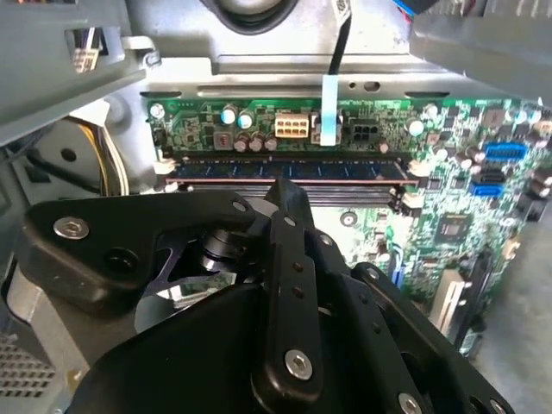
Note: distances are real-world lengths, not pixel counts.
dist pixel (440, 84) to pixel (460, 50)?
7.1 centimeters.
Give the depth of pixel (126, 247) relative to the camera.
7.3 centimeters.
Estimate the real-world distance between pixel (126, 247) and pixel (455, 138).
19.6 centimeters.
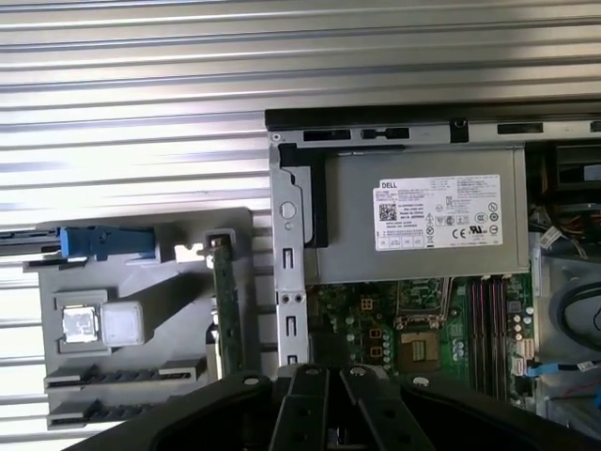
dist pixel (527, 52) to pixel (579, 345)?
30.8 centimeters.
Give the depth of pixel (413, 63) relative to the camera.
37.5 centimeters.
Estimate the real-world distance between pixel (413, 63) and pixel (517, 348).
30.4 centimeters.
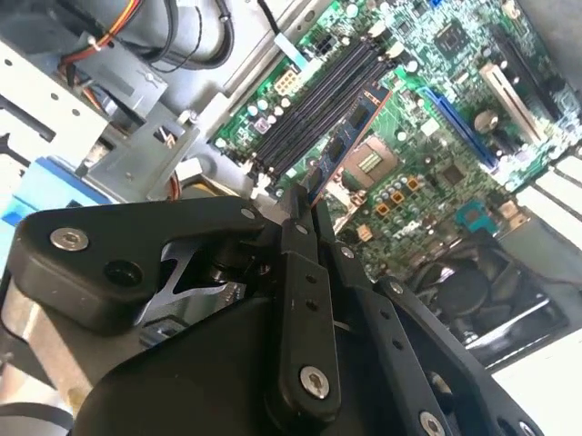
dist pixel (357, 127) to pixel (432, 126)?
20.9 centimeters.
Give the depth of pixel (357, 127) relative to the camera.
13.8 centimeters.
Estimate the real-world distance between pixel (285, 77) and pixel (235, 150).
7.8 centimeters.
